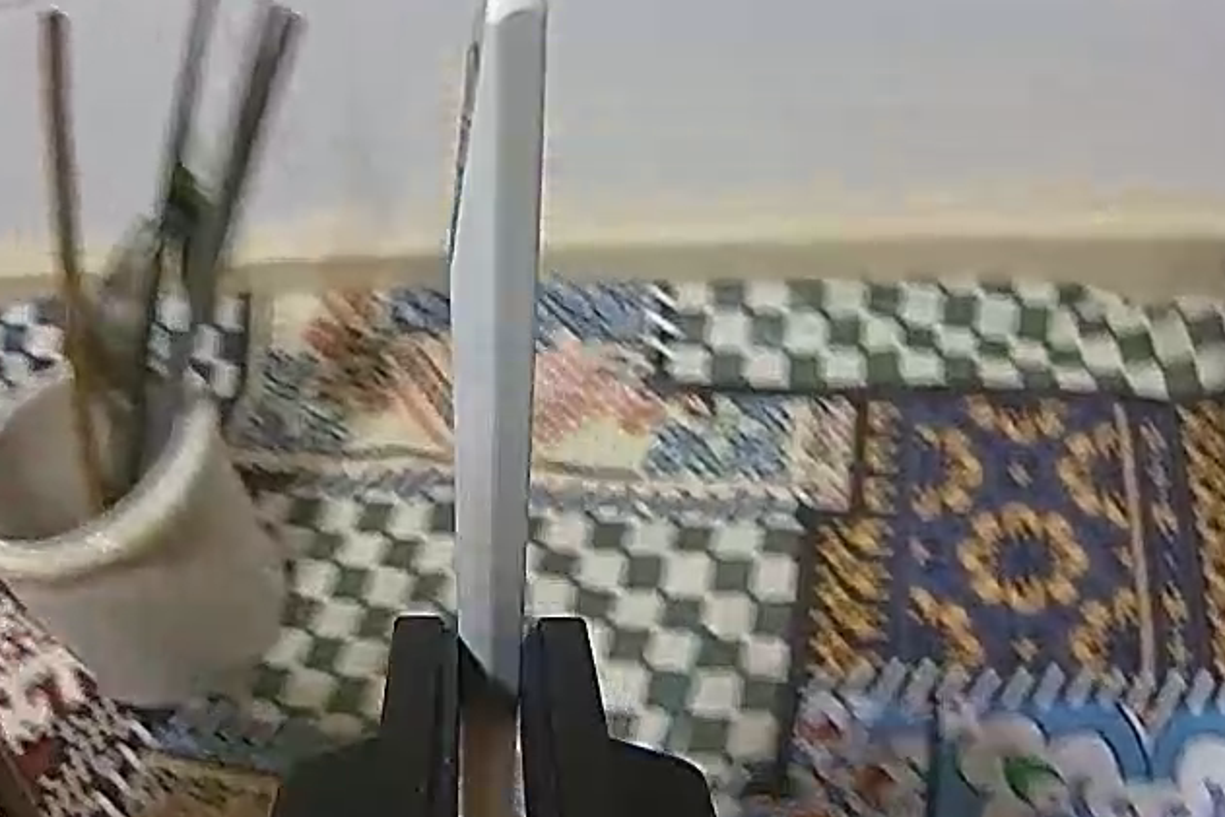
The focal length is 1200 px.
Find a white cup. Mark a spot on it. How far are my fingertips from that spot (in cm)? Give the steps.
Where the fingertips would meet: pixel (478, 692), depth ≈ 12.9 cm
White cup: pixel (162, 590), depth ≈ 35.3 cm
Forward = object depth − fingertip depth = 35.3 − 12.9 = 22.4 cm
Right of the fingertips ≈ -9.4 cm
Down from the fingertips ≈ 3.3 cm
Straight-line distance = √(forward² + right² + down²) = √(22.4² + (-9.4)² + 3.3²) = 24.5 cm
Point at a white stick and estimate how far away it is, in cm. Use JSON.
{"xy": [496, 241], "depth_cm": 9.7}
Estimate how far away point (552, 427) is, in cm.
44.9
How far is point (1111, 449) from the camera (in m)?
0.38
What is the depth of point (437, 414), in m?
0.47
